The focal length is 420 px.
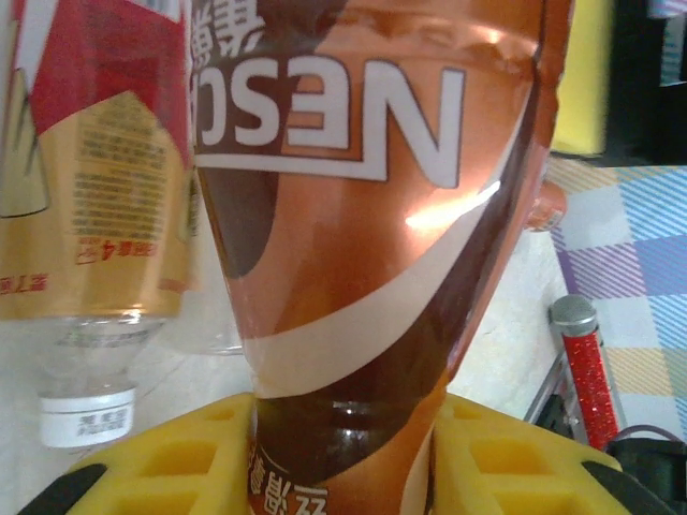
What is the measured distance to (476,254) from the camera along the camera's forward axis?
56 millimetres

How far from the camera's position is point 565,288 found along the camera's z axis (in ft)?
1.954

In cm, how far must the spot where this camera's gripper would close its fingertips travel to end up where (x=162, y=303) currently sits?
9.2

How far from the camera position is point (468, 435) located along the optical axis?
71 mm

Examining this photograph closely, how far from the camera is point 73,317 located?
135mm

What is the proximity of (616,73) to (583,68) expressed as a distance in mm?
12

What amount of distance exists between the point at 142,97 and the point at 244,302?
12.5 cm

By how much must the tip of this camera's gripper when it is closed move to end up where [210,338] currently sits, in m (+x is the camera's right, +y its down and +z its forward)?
(-0.070, 0.008, 0.136)

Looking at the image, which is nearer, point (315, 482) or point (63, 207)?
point (315, 482)

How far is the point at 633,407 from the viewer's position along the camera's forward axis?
2.267 feet

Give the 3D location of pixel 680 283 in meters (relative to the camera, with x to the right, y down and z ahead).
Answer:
(0.476, 0.035, 0.579)

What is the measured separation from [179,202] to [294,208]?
126 millimetres

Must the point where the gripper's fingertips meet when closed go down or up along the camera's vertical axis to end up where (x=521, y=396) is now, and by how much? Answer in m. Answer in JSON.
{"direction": "down", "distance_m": 0.118}

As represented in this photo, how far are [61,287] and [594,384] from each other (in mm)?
593

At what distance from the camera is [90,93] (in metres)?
0.142

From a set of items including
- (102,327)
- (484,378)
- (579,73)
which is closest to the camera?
(579,73)

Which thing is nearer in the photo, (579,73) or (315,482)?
(315,482)

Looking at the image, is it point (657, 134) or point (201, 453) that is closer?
point (201, 453)

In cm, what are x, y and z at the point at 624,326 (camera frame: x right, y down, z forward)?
(44.6, 10.6, 64.9)

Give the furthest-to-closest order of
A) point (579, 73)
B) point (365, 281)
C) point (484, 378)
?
point (484, 378)
point (579, 73)
point (365, 281)

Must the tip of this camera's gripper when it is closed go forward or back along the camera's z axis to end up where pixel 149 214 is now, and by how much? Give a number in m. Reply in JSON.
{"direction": "forward", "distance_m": 0.059}

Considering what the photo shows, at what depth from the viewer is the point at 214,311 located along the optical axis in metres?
0.233

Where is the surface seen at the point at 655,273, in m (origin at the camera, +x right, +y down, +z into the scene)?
(0.452, 0.020, 0.593)

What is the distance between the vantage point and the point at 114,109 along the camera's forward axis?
0.479ft

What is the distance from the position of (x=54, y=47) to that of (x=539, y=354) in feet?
1.768

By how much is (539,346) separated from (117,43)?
52.4cm

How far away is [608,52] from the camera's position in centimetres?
12.1
